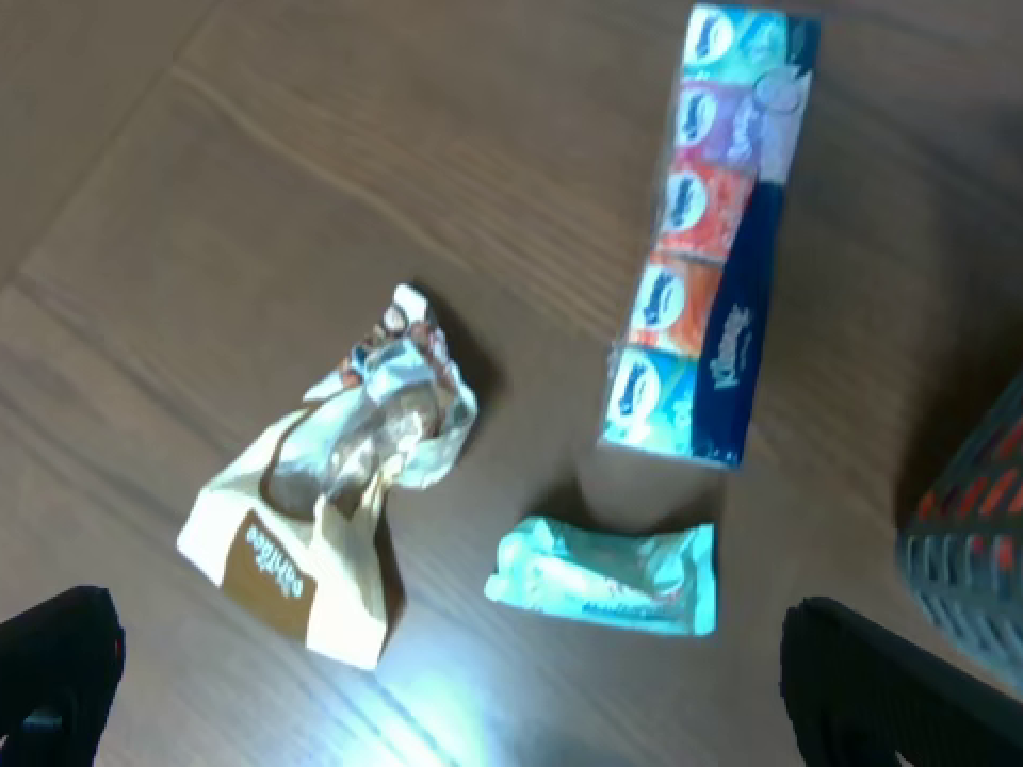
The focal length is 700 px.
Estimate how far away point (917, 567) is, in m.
0.359
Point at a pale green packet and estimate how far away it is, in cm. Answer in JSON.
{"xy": [623, 582], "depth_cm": 35.5}
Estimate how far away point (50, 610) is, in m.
0.083
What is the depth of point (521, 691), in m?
0.403
